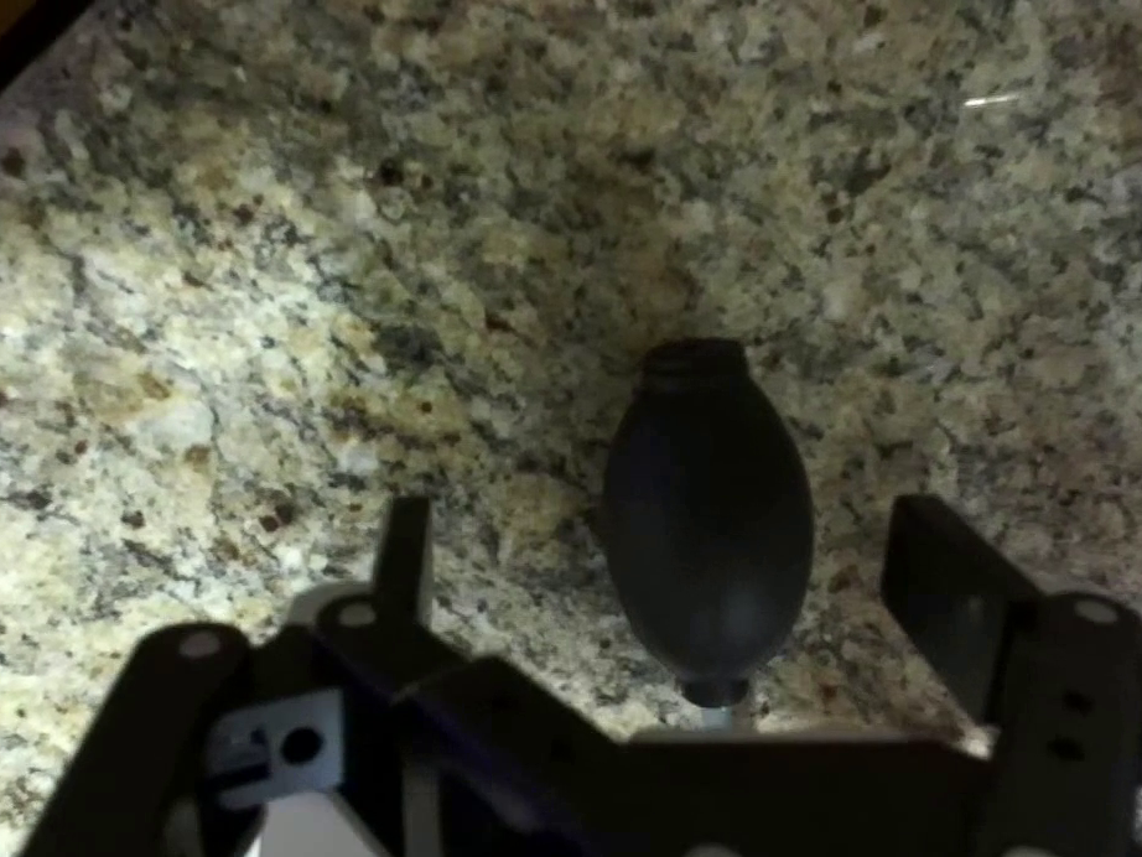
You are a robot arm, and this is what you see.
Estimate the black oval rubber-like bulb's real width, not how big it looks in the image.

~5.0 cm.

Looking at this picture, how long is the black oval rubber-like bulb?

~9.4 cm.

